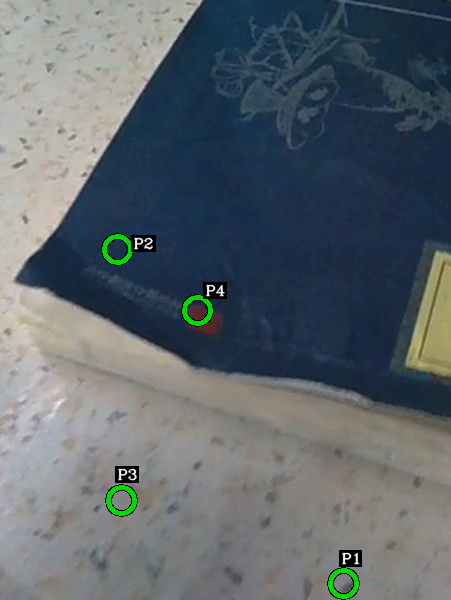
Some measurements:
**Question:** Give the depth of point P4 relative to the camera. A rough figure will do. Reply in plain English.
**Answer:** Depth: 142 millimeters.

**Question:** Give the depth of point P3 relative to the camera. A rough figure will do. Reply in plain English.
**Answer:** Around 139 millimeters.

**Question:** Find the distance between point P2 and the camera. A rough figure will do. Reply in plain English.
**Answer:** 148 millimeters.

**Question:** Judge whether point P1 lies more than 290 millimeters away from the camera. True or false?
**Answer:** false

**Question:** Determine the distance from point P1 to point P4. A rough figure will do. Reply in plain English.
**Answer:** Just about 61 millimeters.

